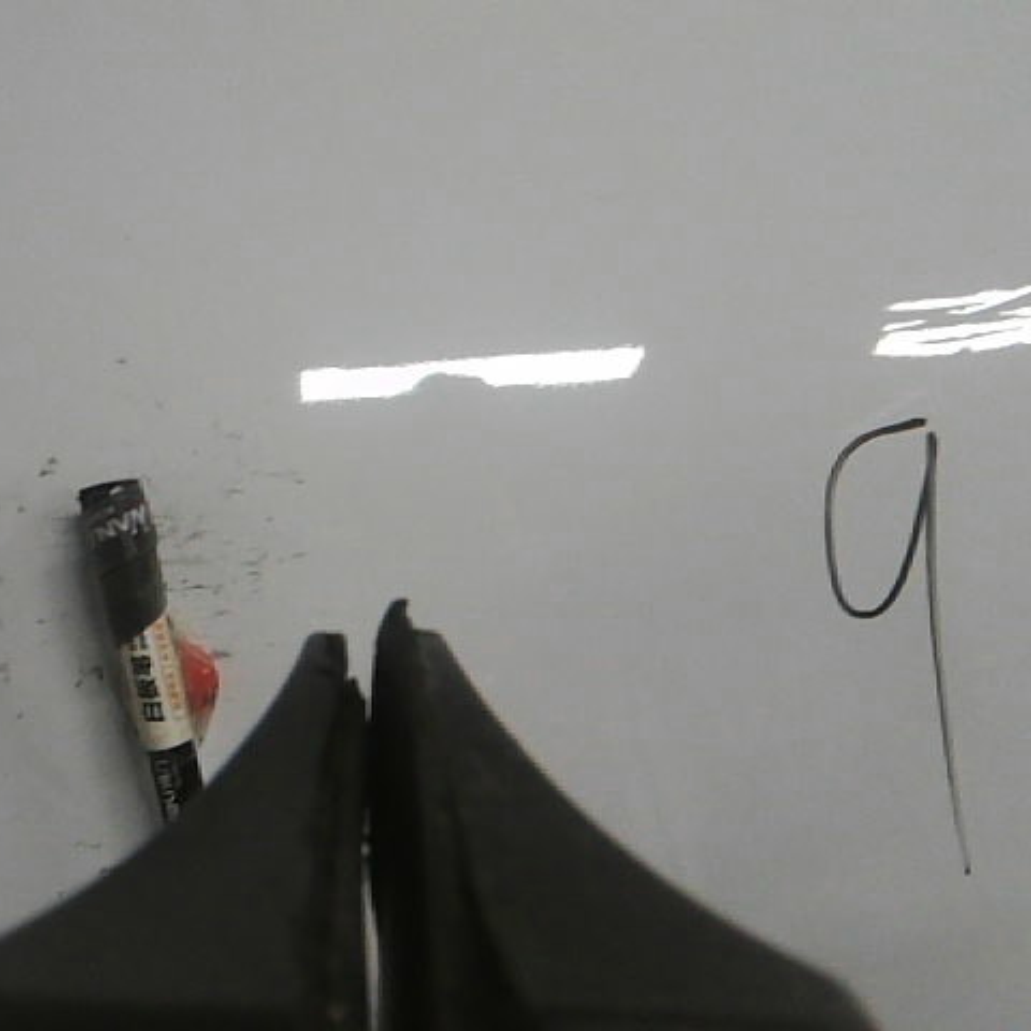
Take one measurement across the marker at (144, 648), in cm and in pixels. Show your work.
Real size ≈ 1.6 cm
Edges: (119, 655), (173, 642)
Size in pixels = √((173 - 119)² + (655 - 642)²) = 56 px
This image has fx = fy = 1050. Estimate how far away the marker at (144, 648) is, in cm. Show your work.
Distance = focal length · real size / size in pixels = 1050 · 1.6 / 56 = 30.0 cm
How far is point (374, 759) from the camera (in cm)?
11.4
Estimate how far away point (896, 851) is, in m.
0.38
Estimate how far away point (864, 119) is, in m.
0.37
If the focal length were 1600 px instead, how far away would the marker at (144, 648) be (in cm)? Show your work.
Distance = focal length · real size / size in pixels = 1600 · 1.6 / 56 = 45.7 cm
